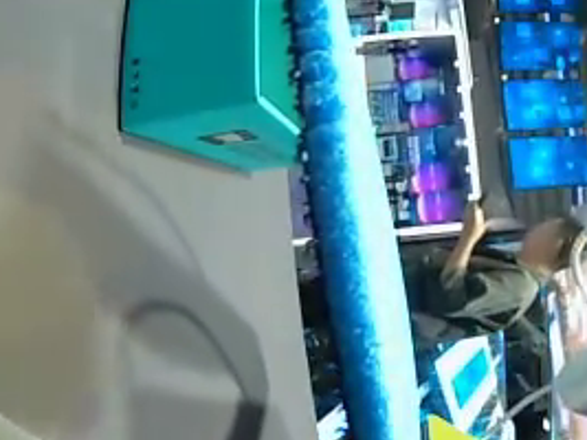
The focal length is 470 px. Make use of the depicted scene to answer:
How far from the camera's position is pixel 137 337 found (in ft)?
1.339

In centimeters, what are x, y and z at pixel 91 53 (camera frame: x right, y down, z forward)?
(-18.7, -14.2, 36.6)

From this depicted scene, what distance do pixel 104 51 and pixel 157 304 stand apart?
24.4 centimetres

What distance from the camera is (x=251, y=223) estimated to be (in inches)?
29.98

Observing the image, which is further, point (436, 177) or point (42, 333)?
point (436, 177)

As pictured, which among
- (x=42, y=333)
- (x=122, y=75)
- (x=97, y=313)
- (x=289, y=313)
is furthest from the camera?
(x=289, y=313)

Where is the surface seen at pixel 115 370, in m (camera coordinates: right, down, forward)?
(-0.160, 0.122, 0.366)

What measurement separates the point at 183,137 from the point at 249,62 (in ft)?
0.418

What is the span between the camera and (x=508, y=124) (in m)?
5.323

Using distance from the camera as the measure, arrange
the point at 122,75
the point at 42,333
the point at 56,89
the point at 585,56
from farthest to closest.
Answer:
the point at 585,56 > the point at 122,75 > the point at 56,89 > the point at 42,333

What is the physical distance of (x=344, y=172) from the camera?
5.6 centimetres

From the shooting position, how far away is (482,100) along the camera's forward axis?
17.744ft

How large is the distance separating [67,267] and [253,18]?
0.817ft

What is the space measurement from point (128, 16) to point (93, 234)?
0.211 metres

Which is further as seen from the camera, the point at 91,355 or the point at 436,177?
the point at 436,177

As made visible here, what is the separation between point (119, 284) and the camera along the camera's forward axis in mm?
395

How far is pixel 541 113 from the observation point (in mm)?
5220

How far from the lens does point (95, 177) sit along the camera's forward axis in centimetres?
37.6

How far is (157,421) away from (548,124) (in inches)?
236.61

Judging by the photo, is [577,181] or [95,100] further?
[577,181]

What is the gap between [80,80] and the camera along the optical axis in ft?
1.156

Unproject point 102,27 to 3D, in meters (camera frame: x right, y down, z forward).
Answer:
(-0.186, -0.171, 0.377)

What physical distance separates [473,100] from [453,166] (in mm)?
944
